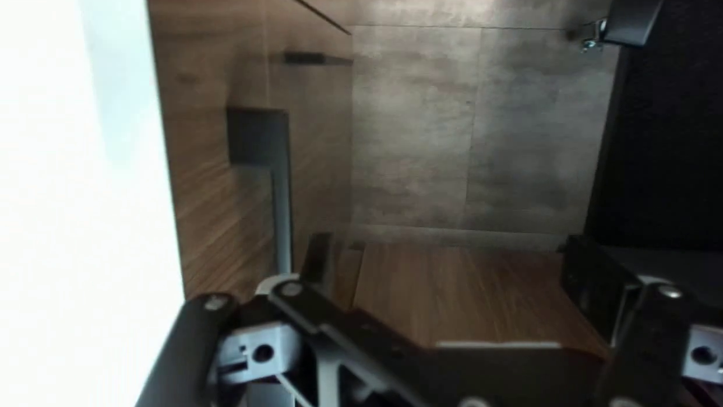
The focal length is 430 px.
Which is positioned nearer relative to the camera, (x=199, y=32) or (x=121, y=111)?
(x=121, y=111)

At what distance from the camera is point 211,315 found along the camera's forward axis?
10.2cm

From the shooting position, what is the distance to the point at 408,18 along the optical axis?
926mm

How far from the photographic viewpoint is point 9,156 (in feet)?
0.43

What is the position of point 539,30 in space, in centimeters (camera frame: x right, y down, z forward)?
(37.8, -36.7, 90.3)

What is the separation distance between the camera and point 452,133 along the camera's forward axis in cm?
98.9

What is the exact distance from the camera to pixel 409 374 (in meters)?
0.08

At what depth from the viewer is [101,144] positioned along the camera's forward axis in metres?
0.14

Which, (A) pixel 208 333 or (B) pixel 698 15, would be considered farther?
(B) pixel 698 15

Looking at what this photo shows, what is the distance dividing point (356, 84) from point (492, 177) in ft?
1.26

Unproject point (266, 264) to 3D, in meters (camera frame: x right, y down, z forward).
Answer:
(-0.072, 0.047, 0.327)

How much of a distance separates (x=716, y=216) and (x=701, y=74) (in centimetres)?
31.4

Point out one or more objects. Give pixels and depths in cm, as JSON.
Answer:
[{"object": "wood panel", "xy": [456, 277], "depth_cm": 80.7}]

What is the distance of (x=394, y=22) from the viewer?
931 millimetres

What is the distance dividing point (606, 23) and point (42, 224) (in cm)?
92.0

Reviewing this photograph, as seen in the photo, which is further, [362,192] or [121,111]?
[362,192]

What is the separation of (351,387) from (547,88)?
0.98 meters

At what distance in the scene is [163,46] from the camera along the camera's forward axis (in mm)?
175
